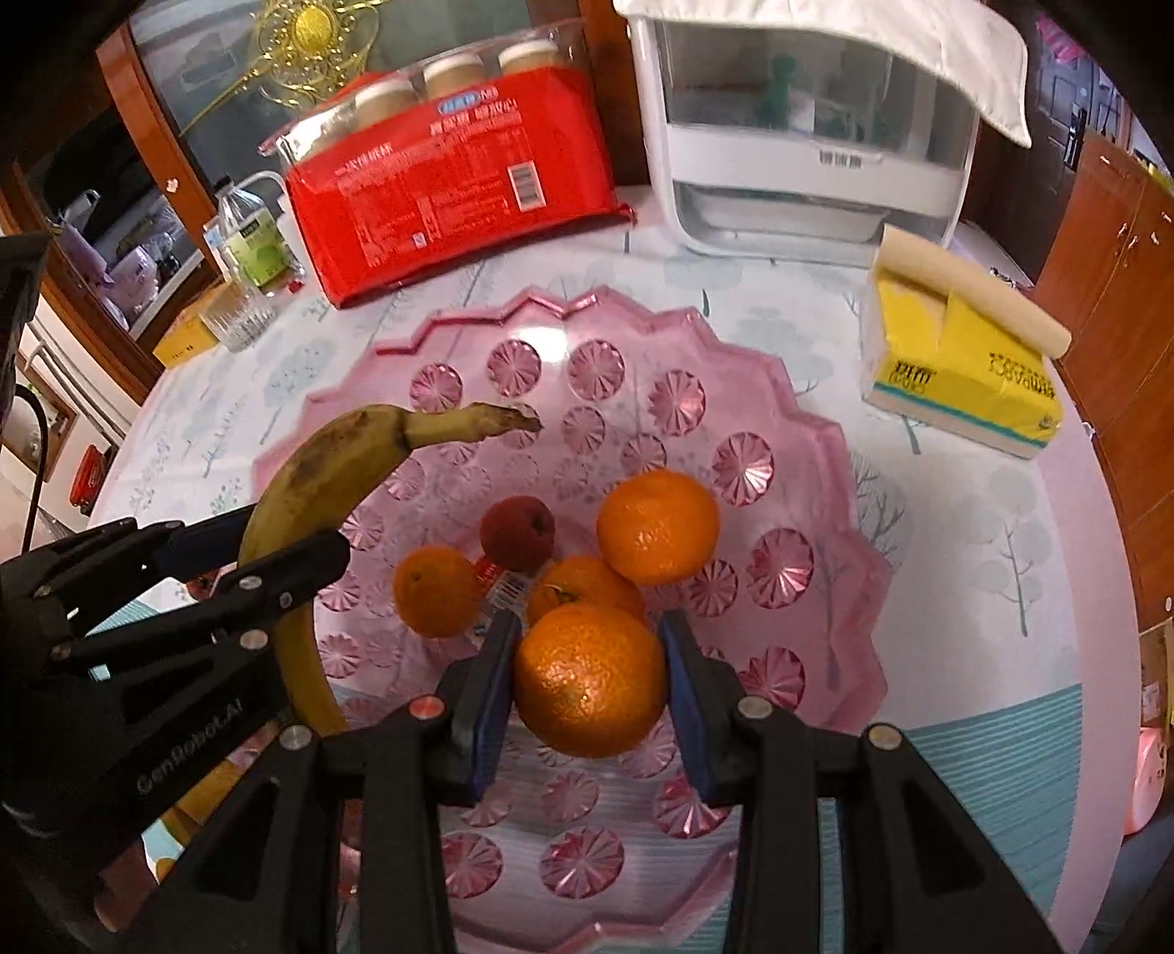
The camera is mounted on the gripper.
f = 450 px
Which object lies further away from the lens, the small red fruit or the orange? the small red fruit
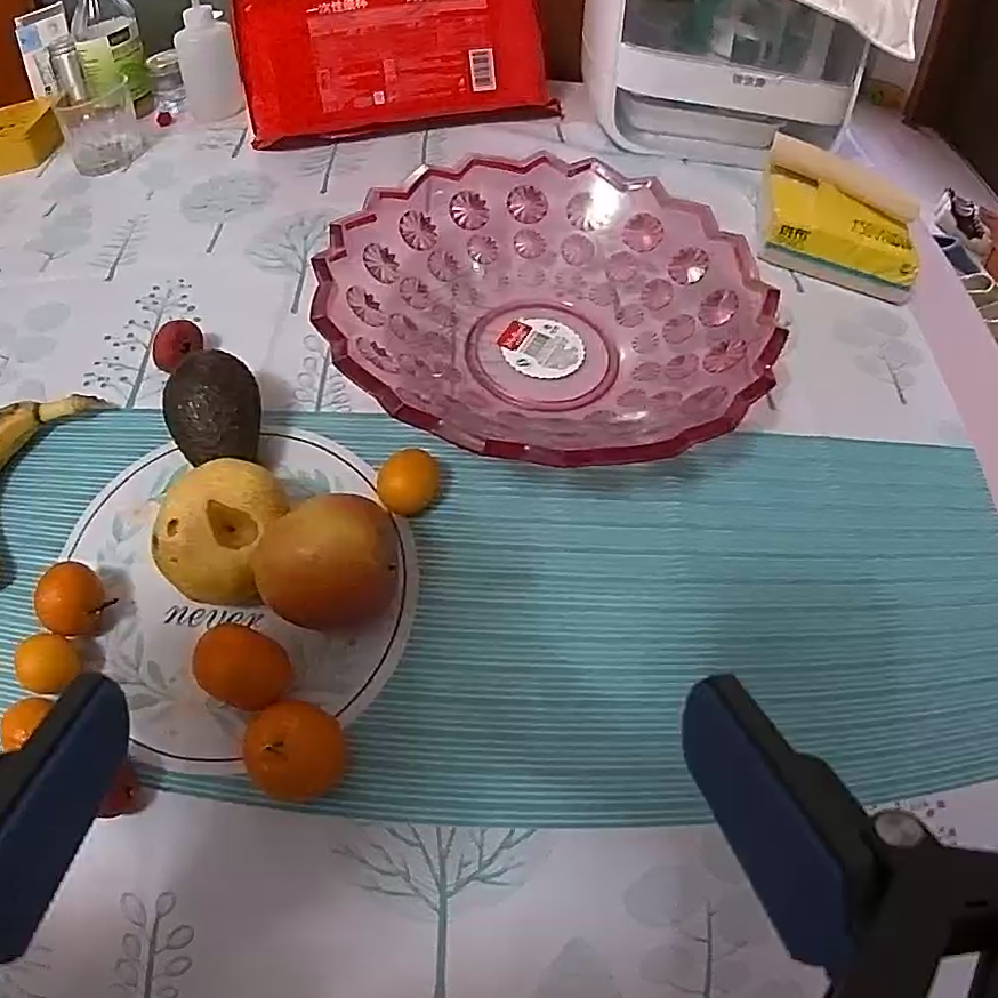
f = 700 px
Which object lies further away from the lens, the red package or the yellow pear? the red package
